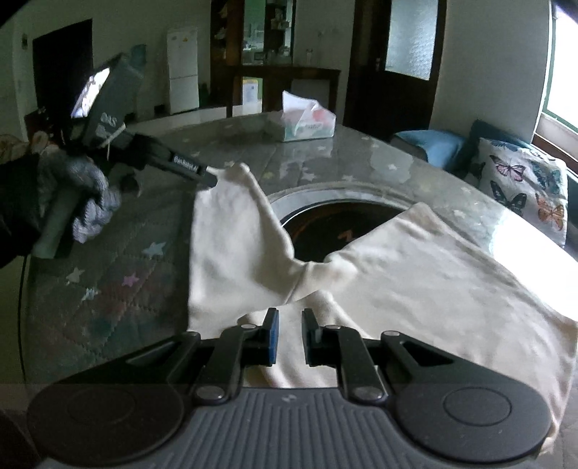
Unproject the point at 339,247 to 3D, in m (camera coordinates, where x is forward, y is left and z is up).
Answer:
(0.279, -0.052, 0.005)

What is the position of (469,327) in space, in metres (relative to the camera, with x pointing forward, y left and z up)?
(0.194, -0.160, -0.068)

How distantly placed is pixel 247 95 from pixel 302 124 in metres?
4.14

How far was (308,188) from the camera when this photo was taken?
0.37m

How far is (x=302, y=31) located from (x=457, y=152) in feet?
6.90

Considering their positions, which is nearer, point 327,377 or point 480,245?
point 327,377

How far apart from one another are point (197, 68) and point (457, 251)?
4.56 m

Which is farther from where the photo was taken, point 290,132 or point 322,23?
point 322,23

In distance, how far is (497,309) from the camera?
207mm

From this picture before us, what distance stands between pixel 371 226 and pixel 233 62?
4.52 metres

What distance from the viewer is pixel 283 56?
7.953 ft

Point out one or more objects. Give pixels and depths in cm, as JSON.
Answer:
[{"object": "round dark inset", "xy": [343, 220], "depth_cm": 31.7}]

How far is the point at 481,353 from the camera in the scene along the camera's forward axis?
0.17 meters

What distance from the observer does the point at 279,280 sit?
23.1 centimetres

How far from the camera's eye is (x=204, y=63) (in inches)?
142.42

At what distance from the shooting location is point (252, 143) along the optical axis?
1.664ft

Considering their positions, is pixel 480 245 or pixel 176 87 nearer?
pixel 480 245

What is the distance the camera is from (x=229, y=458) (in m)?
0.04
